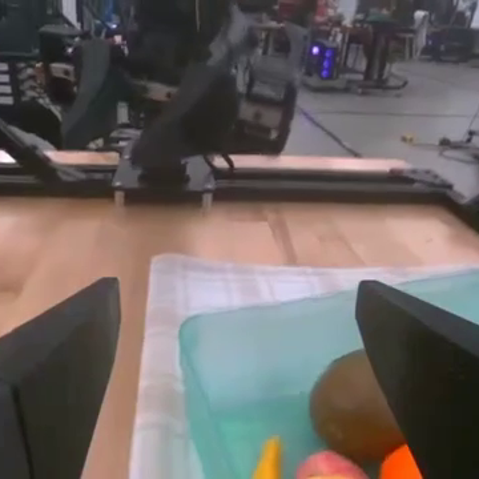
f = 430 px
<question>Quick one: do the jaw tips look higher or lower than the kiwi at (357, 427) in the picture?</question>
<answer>Higher.</answer>
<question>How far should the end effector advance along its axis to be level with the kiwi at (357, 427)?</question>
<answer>65 mm.</answer>
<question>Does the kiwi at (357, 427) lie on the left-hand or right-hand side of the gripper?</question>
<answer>Right.</answer>
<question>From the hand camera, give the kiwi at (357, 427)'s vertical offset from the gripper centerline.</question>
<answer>104 mm down.</answer>
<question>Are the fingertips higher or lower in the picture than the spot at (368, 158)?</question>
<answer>Lower.</answer>
